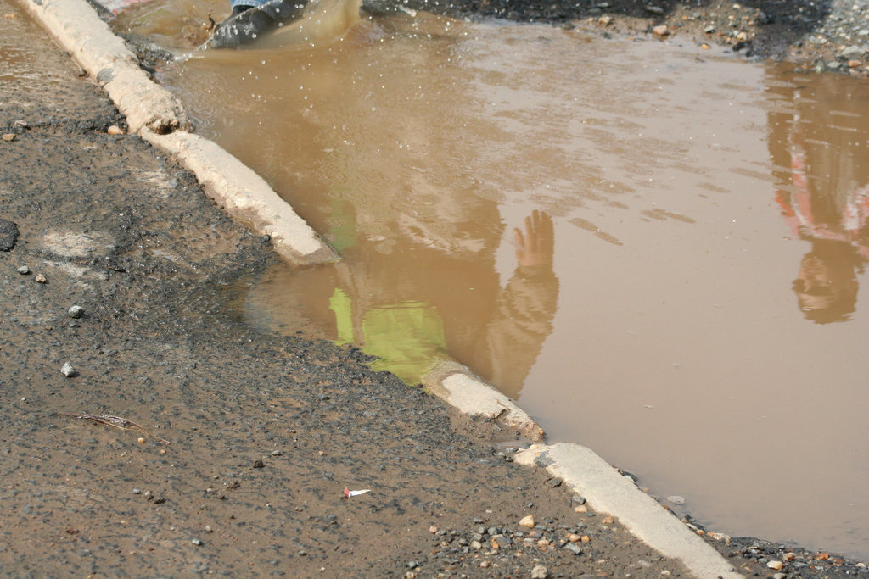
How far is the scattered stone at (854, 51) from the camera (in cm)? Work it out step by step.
Edge pixels: (840, 52), (866, 51)
True size ≈ 21.0 cm
Size in the image = √((866 − 840)² + (52 − 51)²) = 26 px
Focal length ≈ 850 px
Depth = focal length × true size ÷ size in the image = 850 × 21.0 ÷ 26 = 686.5 cm
